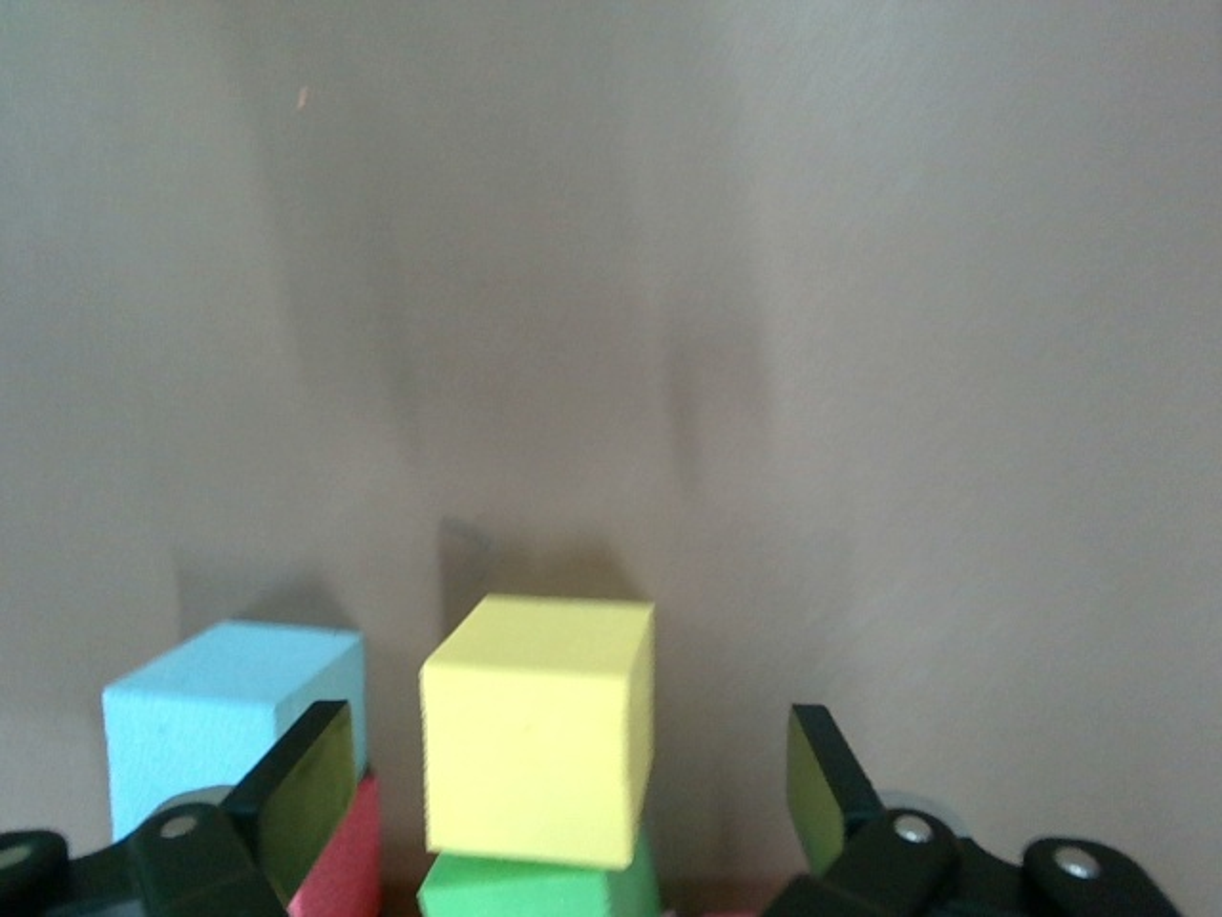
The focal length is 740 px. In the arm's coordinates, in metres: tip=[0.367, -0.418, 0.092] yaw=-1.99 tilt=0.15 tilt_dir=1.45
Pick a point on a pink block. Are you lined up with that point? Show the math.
Pink block: at (340, 887)
Going straight down, the gripper lands at: (596, 681)
Offset right in the picture ~ -0.104 m
Offset up in the picture ~ -0.100 m
Picture right, in the arm's axes = (cos(yaw), sin(yaw)) = (cos(-1.99), sin(-1.99)) = (-0.407, -0.913)
Picture up, in the arm's axes = (-sin(yaw), cos(yaw)) = (0.913, -0.407)
Move = offset right * picture right + offset up * picture up = -0.104 * (-0.407, -0.913) + (-0.100) * (0.913, -0.407) = (-0.049, 0.136) m
New position = tip + move = (0.367, -0.418) + (-0.049, 0.136) = (0.318, -0.282) m
Distance to move = sqrt((-0.049)**2 + 0.136**2) = 0.145 m
Lined up (within 0.02 m)? 0.145 >= 0.02, so no
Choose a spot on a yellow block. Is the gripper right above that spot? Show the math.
Yellow block: at (537, 692)
Going straight down, the gripper lands at: (596, 681)
Offset right in the picture ~ -0.016 m
Offset up in the picture ~ -0.003 m
Picture right, in the arm's axes = (cos(yaw), sin(yaw)) = (cos(-1.99), sin(-1.99)) = (-0.407, -0.913)
Picture up, in the arm's axes = (-sin(yaw), cos(yaw)) = (0.913, -0.407)
Move = offset right * picture right + offset up * picture up = -0.016 * (-0.407, -0.913) + (-0.003) * (0.913, -0.407) = (0.004, 0.016) m
New position = tip + move = (0.367, -0.418) + (0.004, 0.016) = (0.371, -0.402) m
Distance to move = sqrt(0.004**2 + 0.016**2) = 0.016 m
Lined up (within 0.02 m)? 0.016 < 0.02, so yes
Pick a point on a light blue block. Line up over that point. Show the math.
Light blue block: at (193, 717)
Going straight down, the gripper lands at: (596, 681)
Offset right in the picture ~ -0.129 m
Offset up in the picture ~ -0.022 m
Picture right, in the arm's axes = (cos(yaw), sin(yaw)) = (cos(-1.99), sin(-1.99)) = (-0.407, -0.913)
Picture up, in the arm's axes = (-sin(yaw), cos(yaw)) = (0.913, -0.407)
Move = offset right * picture right + offset up * picture up = -0.129 * (-0.407, -0.913) + (-0.022) * (0.913, -0.407) = (0.032, 0.127) m
New position = tip + move = (0.367, -0.418) + (0.032, 0.127) = (0.399, -0.291) m
Distance to move = sqrt(0.032**2 + 0.127**2) = 0.131 m
Lined up before moving (within 0.02 m)? 0.131 >= 0.02, so no
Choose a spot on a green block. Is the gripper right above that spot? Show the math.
Green block: at (464, 887)
Going straight down, the gripper lands at: (596, 681)
Offset right in the picture ~ -0.039 m
Offset up in the picture ~ -0.061 m
Picture right, in the arm's axes = (cos(yaw), sin(yaw)) = (cos(-1.99), sin(-1.99)) = (-0.407, -0.913)
Picture up, in the arm's axes = (-sin(yaw), cos(yaw)) = (0.913, -0.407)
Move = offset right * picture right + offset up * picture up = -0.039 * (-0.407, -0.913) + (-0.061) * (0.913, -0.407) = (-0.040, 0.060) m
New position = tip + move = (0.367, -0.418) + (-0.040, 0.060) = (0.327, -0.358) m
Distance to move = sqrt((-0.040)**2 + 0.060**2) = 0.072 m
Lined up (within 0.02 m)? 0.072 >= 0.02, so no
